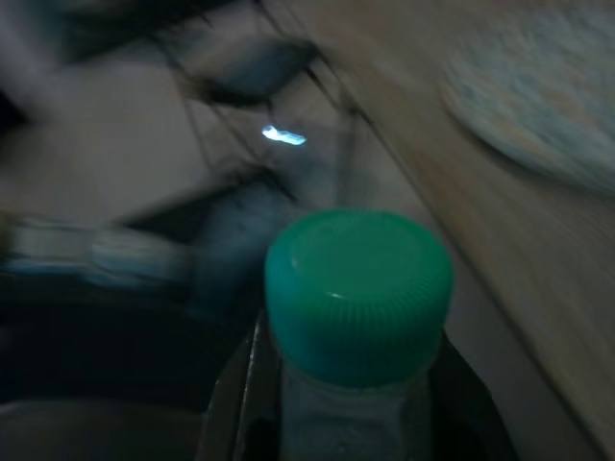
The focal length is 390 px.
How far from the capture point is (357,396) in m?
0.063

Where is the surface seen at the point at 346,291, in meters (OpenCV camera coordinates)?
(0.006, 0.010, 0.058)

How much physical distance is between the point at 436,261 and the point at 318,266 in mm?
20

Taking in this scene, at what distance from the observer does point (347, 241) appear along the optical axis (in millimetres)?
68

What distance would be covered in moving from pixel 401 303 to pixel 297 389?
2.4 centimetres

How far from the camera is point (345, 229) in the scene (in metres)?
0.071

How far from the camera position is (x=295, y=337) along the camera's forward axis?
0.199 feet

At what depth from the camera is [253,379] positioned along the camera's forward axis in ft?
0.226

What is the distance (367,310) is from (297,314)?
0.011 meters

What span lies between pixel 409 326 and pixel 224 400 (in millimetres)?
36

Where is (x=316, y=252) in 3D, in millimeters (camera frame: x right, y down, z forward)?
(2, 4, 66)

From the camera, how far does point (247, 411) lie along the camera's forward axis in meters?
0.066

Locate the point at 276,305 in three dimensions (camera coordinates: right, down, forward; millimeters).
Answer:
(-5, 13, 63)

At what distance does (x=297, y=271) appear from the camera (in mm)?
63

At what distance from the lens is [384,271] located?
61mm

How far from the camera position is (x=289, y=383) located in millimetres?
66
